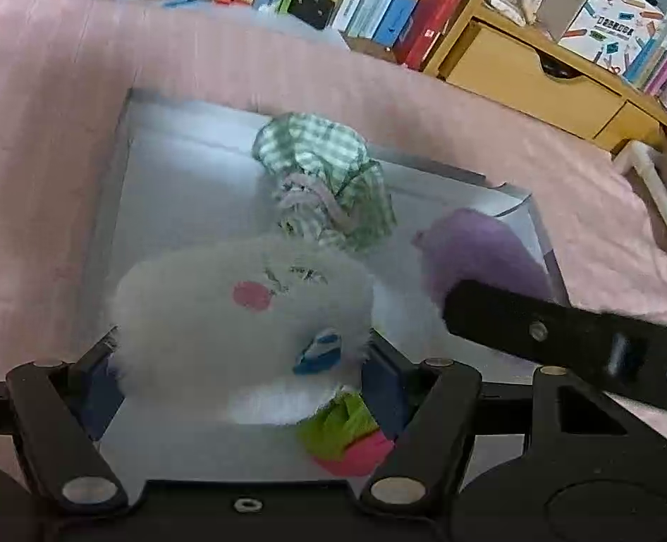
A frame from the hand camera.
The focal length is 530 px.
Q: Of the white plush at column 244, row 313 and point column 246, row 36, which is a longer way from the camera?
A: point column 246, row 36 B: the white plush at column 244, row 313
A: A
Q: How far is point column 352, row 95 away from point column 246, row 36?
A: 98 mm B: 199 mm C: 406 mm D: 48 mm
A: A
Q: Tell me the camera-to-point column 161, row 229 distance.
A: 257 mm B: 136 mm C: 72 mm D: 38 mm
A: A
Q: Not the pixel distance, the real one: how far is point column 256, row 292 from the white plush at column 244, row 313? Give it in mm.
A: 7 mm
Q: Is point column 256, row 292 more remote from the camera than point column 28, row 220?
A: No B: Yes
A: A
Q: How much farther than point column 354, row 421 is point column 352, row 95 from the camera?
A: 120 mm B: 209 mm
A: B
